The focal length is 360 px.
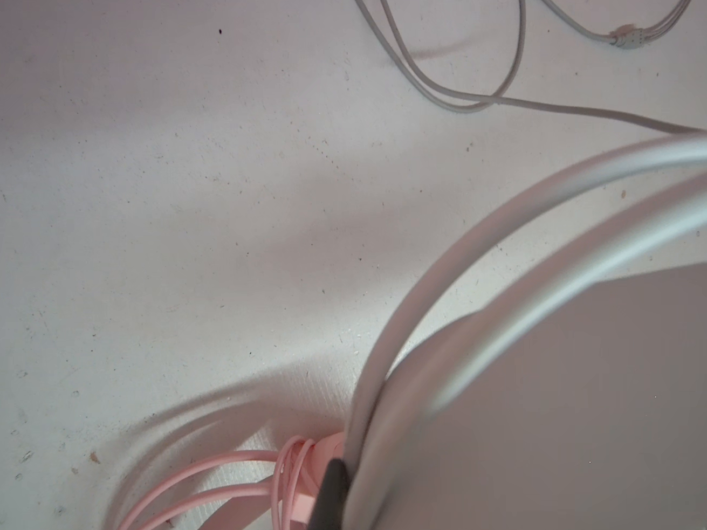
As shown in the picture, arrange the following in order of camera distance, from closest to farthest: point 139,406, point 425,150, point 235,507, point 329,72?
point 235,507 → point 139,406 → point 329,72 → point 425,150

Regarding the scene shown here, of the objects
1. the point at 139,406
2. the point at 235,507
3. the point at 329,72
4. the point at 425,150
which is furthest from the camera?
the point at 425,150

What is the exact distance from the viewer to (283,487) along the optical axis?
203 millimetres

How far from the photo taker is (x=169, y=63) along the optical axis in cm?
22.7

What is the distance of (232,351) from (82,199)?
125mm

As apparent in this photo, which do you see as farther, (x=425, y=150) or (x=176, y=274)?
(x=425, y=150)

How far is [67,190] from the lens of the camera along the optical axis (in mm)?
213

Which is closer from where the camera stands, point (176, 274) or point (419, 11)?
point (176, 274)

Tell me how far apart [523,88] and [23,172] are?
1.190ft

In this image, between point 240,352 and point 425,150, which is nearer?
point 240,352

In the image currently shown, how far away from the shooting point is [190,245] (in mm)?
237

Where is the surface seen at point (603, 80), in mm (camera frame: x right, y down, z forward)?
(235, -162, 346)

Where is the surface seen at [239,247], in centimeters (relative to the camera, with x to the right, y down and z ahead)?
(-7.8, -1.1, 24.7)

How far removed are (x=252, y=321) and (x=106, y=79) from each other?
0.162 metres

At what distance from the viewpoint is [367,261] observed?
27.8 cm

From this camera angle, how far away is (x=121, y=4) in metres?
0.217

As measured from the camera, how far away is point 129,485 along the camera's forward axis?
23.3 cm

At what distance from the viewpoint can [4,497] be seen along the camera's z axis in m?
0.211

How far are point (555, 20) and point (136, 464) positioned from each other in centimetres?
46.1

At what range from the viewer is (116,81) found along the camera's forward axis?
0.717 feet

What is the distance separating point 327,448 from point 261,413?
55 mm

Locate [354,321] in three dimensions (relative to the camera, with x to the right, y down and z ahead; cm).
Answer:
(0.0, 4.1, 27.7)

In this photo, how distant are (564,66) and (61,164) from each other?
1.289 feet
